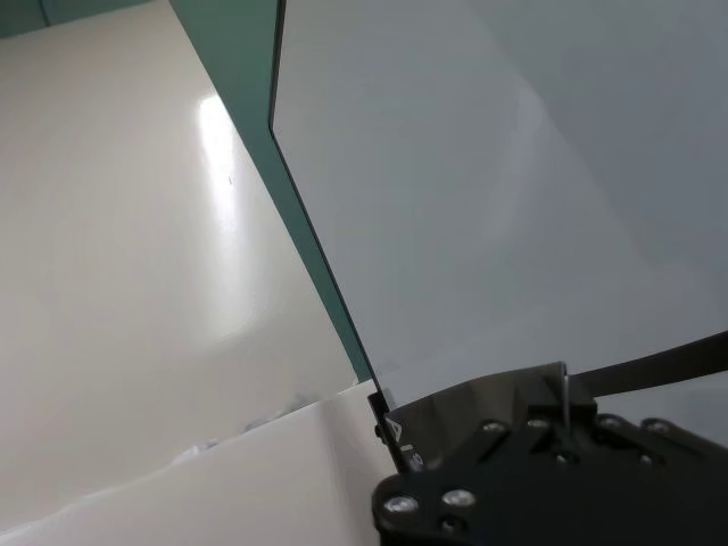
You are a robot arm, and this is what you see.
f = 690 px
Operator: Tell me how far into the scene the spot at pixel (181, 74) sits, measured from the camera. Measure in millimetres.
Robot: 1575 millimeters.
Operator: Seen from the camera, which is farther off, the spot at pixel (519, 198) or the spot at pixel (391, 222)?
Robot: The spot at pixel (391, 222).
Operator: Can you tell if the spot at pixel (26, 402) is closer to the camera than the spot at pixel (112, 115)?
Robot: Yes.
Operator: Camera-wise, the spot at pixel (307, 332) or the spot at pixel (393, 399), which is closer?
Robot: The spot at pixel (393, 399).
